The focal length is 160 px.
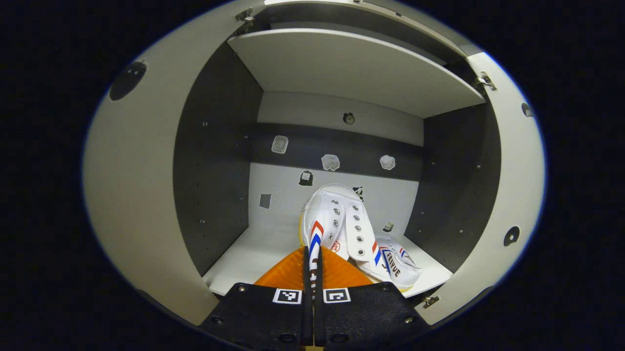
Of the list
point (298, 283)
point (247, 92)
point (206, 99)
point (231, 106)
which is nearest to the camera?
point (298, 283)

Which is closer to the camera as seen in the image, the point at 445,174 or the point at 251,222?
the point at 445,174

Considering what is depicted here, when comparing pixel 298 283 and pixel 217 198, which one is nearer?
pixel 298 283

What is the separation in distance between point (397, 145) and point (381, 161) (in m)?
0.07

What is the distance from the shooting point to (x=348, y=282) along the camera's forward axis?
0.07m

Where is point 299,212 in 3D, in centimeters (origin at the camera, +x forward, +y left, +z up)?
(38.9, 3.1, -10.5)

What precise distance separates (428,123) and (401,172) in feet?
0.65

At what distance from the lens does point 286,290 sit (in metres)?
0.06

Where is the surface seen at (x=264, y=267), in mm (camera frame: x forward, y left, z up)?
(229, 85, -188)

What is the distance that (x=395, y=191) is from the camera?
39.5cm

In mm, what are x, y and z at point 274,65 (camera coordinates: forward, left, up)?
(229, 75, 253)

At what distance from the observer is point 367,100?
13.99 inches

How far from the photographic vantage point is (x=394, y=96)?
301mm

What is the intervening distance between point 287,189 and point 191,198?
0.808 feet

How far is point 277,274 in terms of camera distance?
8.5 cm

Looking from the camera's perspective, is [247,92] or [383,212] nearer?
[247,92]

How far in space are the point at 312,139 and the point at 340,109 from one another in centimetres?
11.7

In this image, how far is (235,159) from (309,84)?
0.26m

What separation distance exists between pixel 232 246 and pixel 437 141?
58.1cm

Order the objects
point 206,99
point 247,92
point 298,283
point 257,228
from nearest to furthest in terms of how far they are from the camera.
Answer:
point 298,283
point 206,99
point 247,92
point 257,228

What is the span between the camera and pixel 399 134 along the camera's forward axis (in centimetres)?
37.6

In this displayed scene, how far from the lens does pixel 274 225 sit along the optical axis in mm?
391

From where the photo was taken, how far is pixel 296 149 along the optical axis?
0.36m
